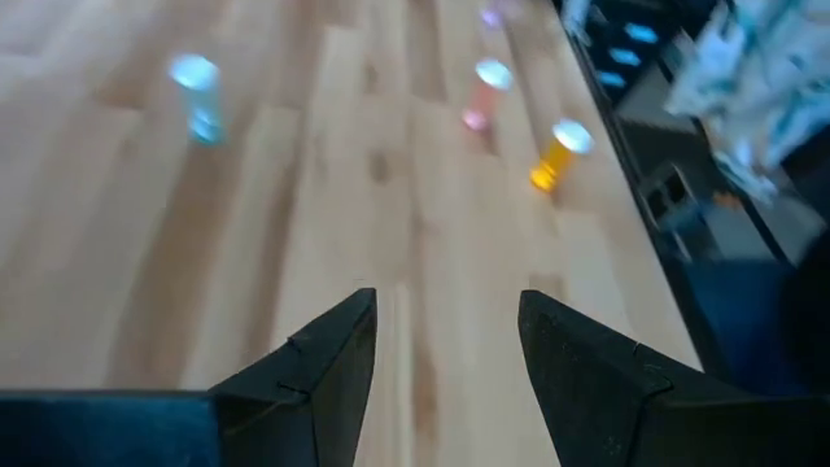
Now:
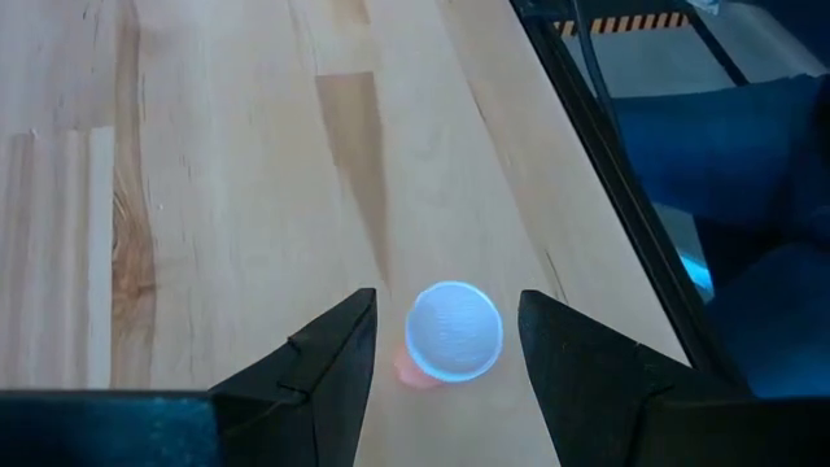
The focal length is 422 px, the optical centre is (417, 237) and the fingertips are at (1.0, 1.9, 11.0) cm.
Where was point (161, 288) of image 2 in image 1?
[439, 408]
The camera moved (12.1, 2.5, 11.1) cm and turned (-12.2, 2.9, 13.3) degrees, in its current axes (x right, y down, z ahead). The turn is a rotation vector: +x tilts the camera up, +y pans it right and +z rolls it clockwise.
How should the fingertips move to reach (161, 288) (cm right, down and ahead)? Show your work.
Match in image 1: (439, 408)
Lens distortion: small
Without the rotation = (439, 408) rotated by (12.2, -2.9, -13.3) degrees = (443, 304)
Disparity in x = 443 - 161 = 282 px
Pixels from centre = 443 - 417 = 26 px
Depth = (focal length × move right - pixels from centre × move ahead) / disparity = (422 × 12.1 - 26 × 11.1) / 282 = (5106.2 - 288.6) / 282 = 4817.6 / 282 = 17.1 cm
Right of the camera = (x - centre x) × depth / focal length = (161 - 417) × 17.1 / 422 = -10.4 cm
Down from the camera = (y - centre y) × depth / focal length = (288 - 237) × 17.1 / 422 = 2.1 cm
Offset = (right, down, depth) - fingertips = (-10.4, 2.1, 17.1) - (1.0, 1.9, 11.0) = (-11.4, 0.2, 6.1) cm
Would closing now pinch that exact spot? no
